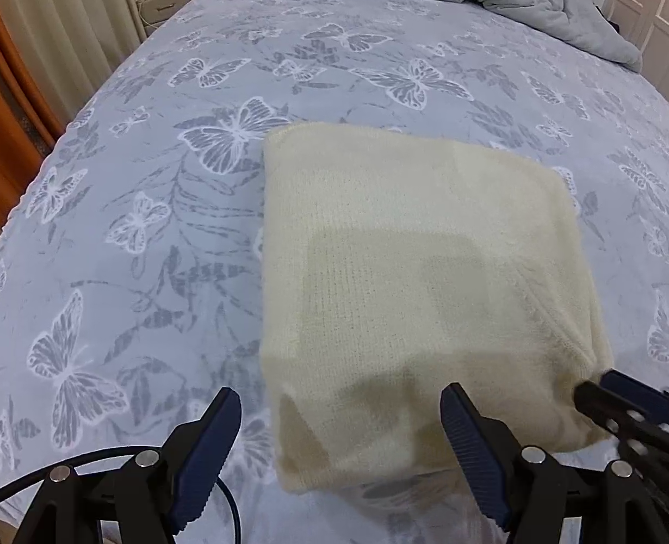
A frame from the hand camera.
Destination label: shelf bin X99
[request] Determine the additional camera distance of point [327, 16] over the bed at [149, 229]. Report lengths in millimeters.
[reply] 292 mm
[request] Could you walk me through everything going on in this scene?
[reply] A folded cream knitted item lies on a bed covered with a pale blue-grey sheet patterned with butterflies and leaves. Black gripper fingers and a dark cable reach in from the bottom and right edges. Behind the bed are a beige curtain, an orange-brown drape and a bunched-up grey cover.
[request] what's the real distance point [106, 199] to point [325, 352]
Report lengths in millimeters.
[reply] 308 mm
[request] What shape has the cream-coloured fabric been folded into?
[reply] Roughly a rectangle
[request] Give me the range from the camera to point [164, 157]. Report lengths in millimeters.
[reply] 324 mm
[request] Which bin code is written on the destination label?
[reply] X99
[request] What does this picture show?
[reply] It shows a folded cream knit on a butterfly-patterned bedsheet, with black gripper fingers close to it.
